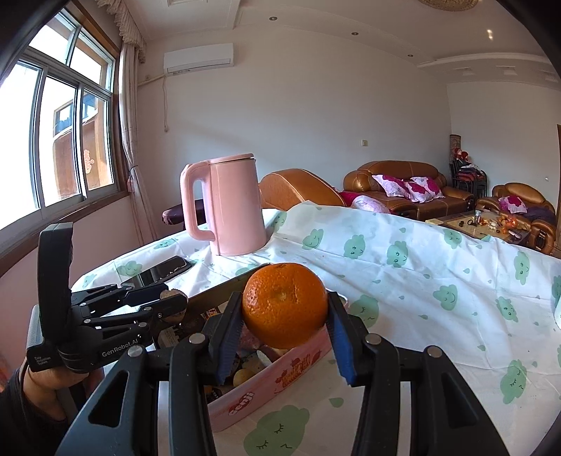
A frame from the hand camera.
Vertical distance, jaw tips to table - 115mm.
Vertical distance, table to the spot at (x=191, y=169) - 187mm.
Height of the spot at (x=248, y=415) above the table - 0mm.
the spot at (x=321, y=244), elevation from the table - 0mm.
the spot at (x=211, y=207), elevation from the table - 101mm.
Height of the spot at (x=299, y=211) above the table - 50mm.
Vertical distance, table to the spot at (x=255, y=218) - 60mm.
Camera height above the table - 201mm.
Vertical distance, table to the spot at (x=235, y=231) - 43mm.
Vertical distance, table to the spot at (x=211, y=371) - 140mm.
